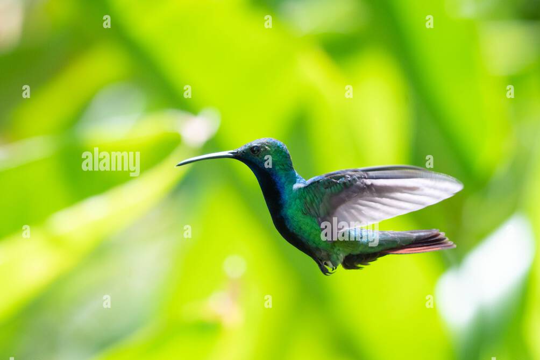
Quick one: depth of the hovering hummingbird at pixel column 342, row 205? Reply in plain English.
=> Roughly 36.5 cm.
Actual length of the hovering hummingbird at pixel column 342, row 205, please. Reply in plain English.
=> It comes to about 10.5 cm.
